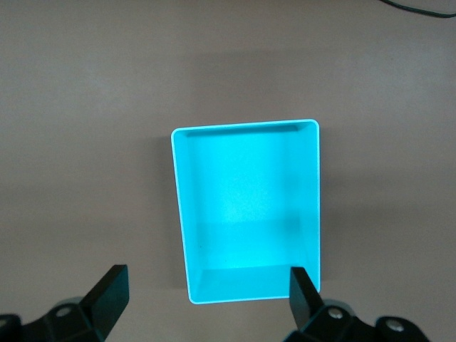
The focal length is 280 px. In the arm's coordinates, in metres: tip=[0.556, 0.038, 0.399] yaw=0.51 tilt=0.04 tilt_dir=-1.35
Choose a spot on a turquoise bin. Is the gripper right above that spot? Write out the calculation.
Turquoise bin: at (247, 177)
Going straight down, the gripper lands at: (224, 171)
Offset right in the image ≈ 0.045 m
Offset up in the image ≈ -0.012 m
Image right, in the arm's axes = (cos(yaw), sin(yaw)) = (cos(0.51), sin(0.51)) = (0.873, 0.488)
Image up, in the arm's axes = (-sin(yaw), cos(yaw)) = (-0.488, 0.873)
Move = offset right × image right + offset up × image up = 0.045 × (0.873, 0.488) + (-0.012) × (-0.488, 0.873) = (0.045, 0.011) m
Target = tip + move = (0.556, 0.038) + (0.045, 0.011) = (0.601, 0.049) m
Length of the move = √(0.045² + 0.011²) = 0.046 m
Lined up (within 0.02 m)? 0.046 ≥ 0.02, so no
